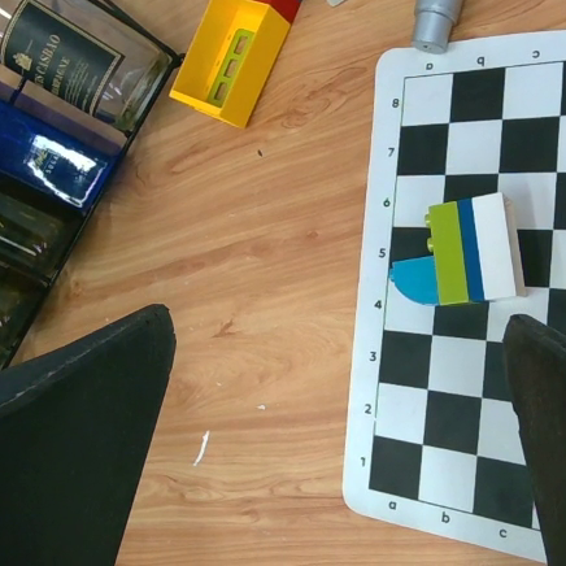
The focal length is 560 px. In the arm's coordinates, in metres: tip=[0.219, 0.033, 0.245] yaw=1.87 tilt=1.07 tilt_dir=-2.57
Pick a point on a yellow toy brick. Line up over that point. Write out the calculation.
Yellow toy brick: pixel (239, 39)
Going straight down, the gripper lands at: (509, 320)
Offset right in the picture ~ -0.223 m
Offset up in the picture ~ 0.245 m
Picture right, in the arm's axes = (cos(yaw), sin(yaw)) = (cos(1.87), sin(1.87)) = (-0.295, 0.956)
Picture up, in the arm's axes = (-sin(yaw), cos(yaw)) = (-0.956, -0.295)
Move = offset right * picture right + offset up * picture up = -0.223 * (-0.295, 0.956) + 0.245 * (-0.956, -0.295) = (-0.168, -0.285) m
Target = tip + move = (0.219, 0.033) + (-0.168, -0.285) = (0.051, -0.252) m
Distance to move = sqrt((-0.168)**2 + (-0.285)**2) = 0.331 m
Lined up already (within 0.02 m)? 0.331 >= 0.02, so no
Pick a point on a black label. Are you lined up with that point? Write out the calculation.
Black label: pixel (52, 52)
Going straight down, the gripper lands at: (509, 320)
Offset right in the picture ~ -0.325 m
Offset up in the picture ~ 0.209 m
Picture right, in the arm's axes = (cos(yaw), sin(yaw)) = (cos(1.87), sin(1.87)) = (-0.295, 0.956)
Picture up, in the arm's axes = (-sin(yaw), cos(yaw)) = (-0.956, -0.295)
Move = offset right * picture right + offset up * picture up = -0.325 * (-0.295, 0.956) + 0.209 * (-0.956, -0.295) = (-0.104, -0.372) m
Target = tip + move = (0.219, 0.033) + (-0.104, -0.372) = (0.115, -0.339) m
Distance to move = sqrt((-0.104)**2 + (-0.372)**2) = 0.386 m
Lined up (within 0.02 m)? 0.386 >= 0.02, so no
